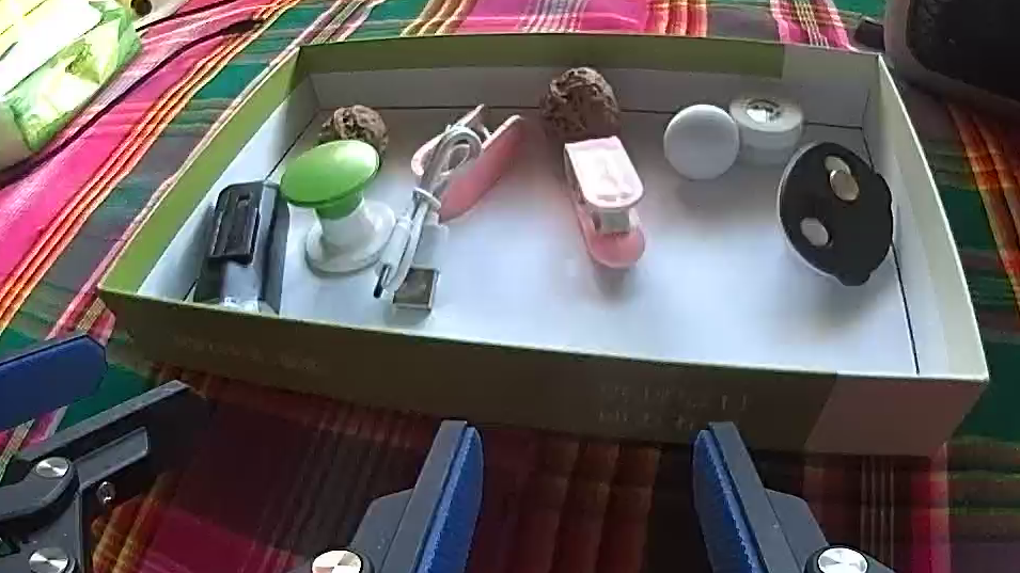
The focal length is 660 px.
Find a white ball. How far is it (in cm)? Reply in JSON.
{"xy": [702, 139], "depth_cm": 21.1}
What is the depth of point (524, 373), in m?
0.146
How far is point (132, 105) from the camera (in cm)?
31.7
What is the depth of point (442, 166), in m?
0.210
